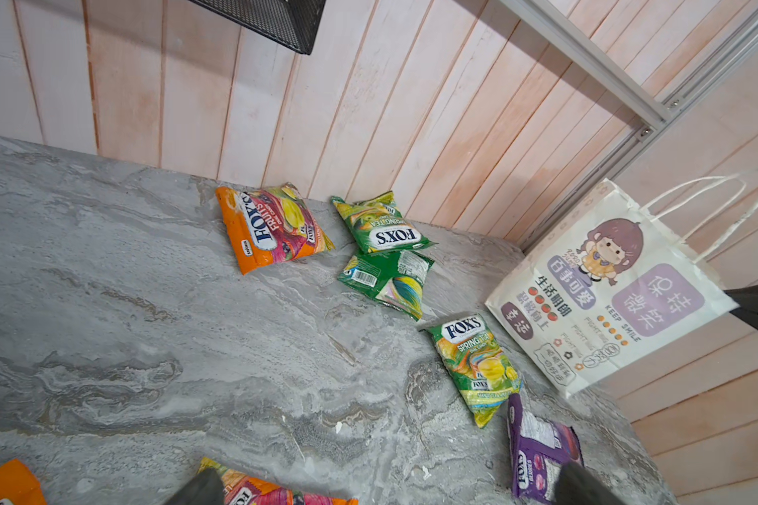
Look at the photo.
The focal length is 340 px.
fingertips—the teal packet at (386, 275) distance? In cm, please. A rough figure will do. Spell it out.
Forty-four centimetres

